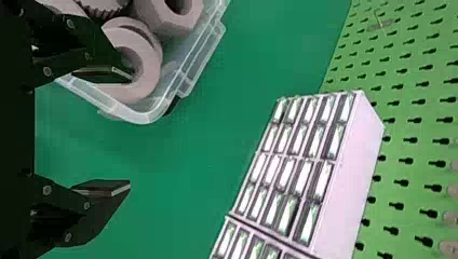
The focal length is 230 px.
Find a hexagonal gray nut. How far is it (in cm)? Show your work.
Position in the image: (171, 16)
Endpoints: (136, 17), (199, 17)
Apparent span = 199 - 136 = 63 px
Physical span ≈ 10.2 cm
Depth = focal length × physical span / apparent span = 230 × 10.2 / 63 = 37.2 cm
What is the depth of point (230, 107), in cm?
55.3
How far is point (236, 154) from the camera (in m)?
0.566
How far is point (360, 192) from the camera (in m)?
0.484
